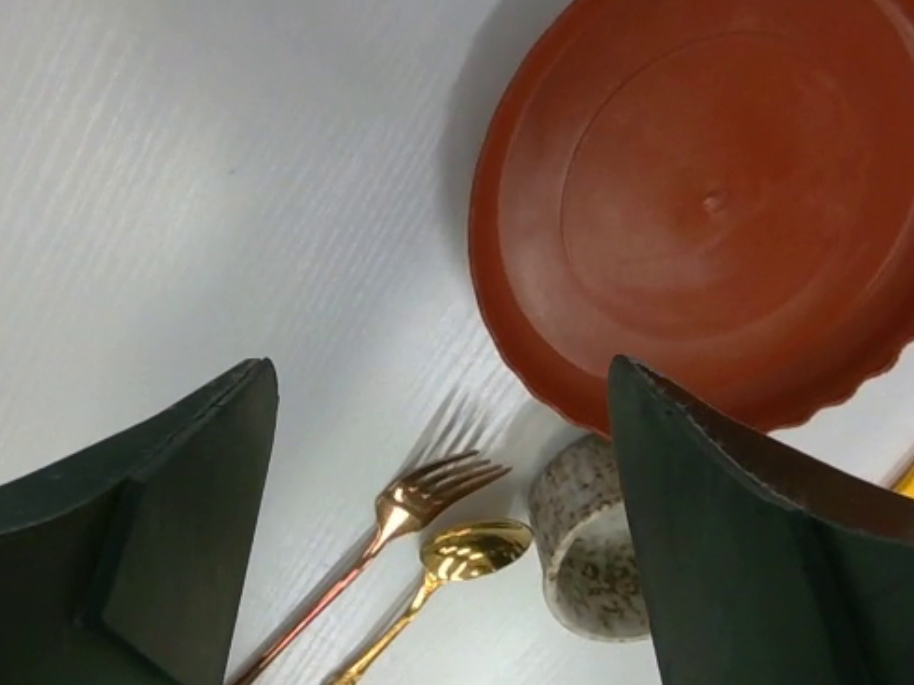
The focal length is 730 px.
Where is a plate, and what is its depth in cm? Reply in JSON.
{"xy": [743, 168], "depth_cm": 23.2}
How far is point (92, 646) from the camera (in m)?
0.073
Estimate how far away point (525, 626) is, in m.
0.309
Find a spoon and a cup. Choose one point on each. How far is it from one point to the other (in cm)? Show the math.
Spoon: at (472, 551), depth ≈ 26.9 cm
Cup: at (577, 504), depth ≈ 24.6 cm
Difference across the image ≈ 4.2 cm
Depth difference = 26.9 - 24.6 = 2.3 cm
Total distance = √(difference across the image² + depth difference²) = √(4.2² + 2.3²) = 4.8 cm
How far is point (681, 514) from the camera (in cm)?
10.3
